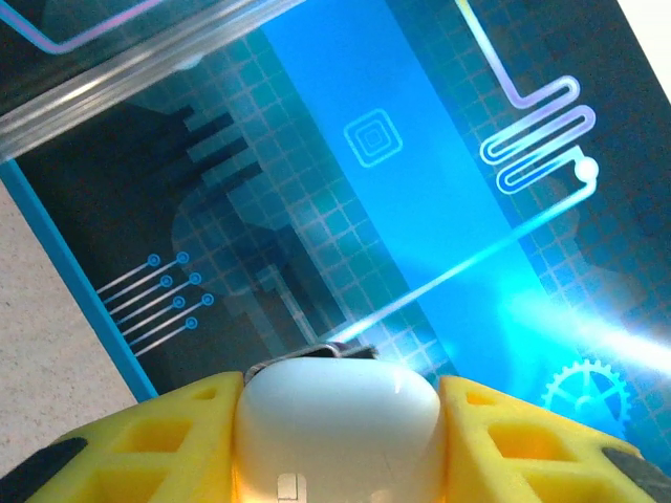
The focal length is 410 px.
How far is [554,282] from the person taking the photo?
659mm

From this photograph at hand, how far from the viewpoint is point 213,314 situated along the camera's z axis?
617mm

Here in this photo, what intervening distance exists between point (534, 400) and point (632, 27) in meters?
0.631

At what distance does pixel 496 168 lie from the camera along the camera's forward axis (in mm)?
649

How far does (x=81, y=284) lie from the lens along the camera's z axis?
0.592 metres

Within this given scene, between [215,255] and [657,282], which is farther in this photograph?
[657,282]

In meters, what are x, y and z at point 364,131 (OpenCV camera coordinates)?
(0.045, -0.185, 0.634)

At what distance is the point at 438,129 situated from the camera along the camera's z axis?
2.108 feet

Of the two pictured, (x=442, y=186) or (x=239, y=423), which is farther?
(x=442, y=186)

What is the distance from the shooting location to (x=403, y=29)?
2.088 feet

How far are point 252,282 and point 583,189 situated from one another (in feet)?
1.811

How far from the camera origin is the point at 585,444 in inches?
2.43

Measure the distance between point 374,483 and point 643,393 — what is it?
32.06 inches

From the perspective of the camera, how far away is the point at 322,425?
0.232ft

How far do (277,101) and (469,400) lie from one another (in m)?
0.613

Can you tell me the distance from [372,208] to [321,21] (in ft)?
0.981

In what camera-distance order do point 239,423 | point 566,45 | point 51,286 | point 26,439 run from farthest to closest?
point 566,45 > point 51,286 > point 26,439 > point 239,423

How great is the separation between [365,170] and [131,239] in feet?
1.211

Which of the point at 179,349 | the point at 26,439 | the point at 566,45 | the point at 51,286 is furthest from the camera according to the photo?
the point at 566,45

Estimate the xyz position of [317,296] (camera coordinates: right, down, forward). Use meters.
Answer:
(-0.028, 0.070, 0.630)

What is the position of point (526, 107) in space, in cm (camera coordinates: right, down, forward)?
(30.8, -23.1, 65.1)

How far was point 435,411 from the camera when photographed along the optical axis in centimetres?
7.5
